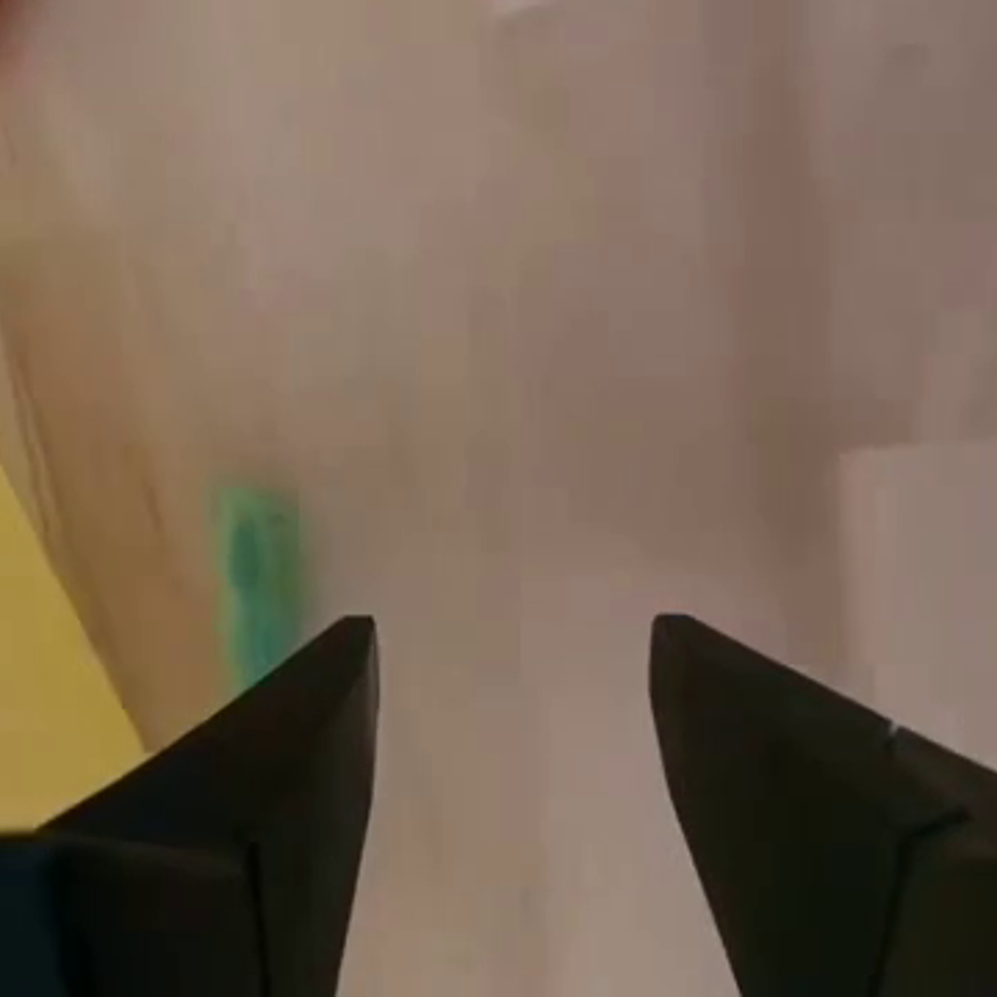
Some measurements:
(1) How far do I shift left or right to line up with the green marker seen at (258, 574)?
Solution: About 4.3 cm left.
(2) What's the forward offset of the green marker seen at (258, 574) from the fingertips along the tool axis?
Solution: Approx. 5.4 cm.
